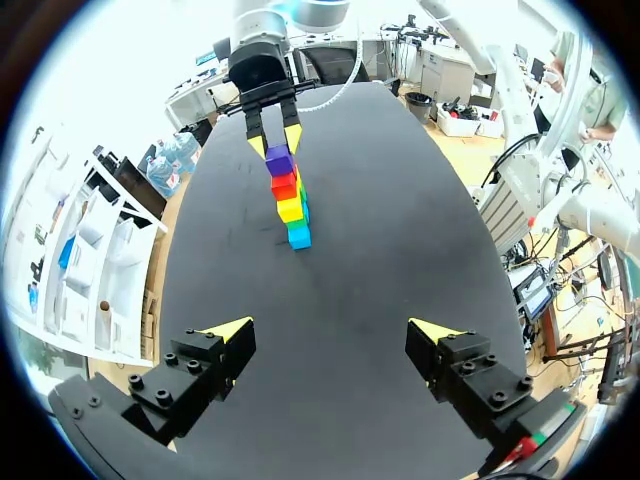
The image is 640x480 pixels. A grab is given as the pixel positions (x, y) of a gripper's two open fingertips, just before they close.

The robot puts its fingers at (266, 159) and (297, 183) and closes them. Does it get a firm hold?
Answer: Yes

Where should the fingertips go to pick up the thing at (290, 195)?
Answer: [[259, 184], [309, 167]]

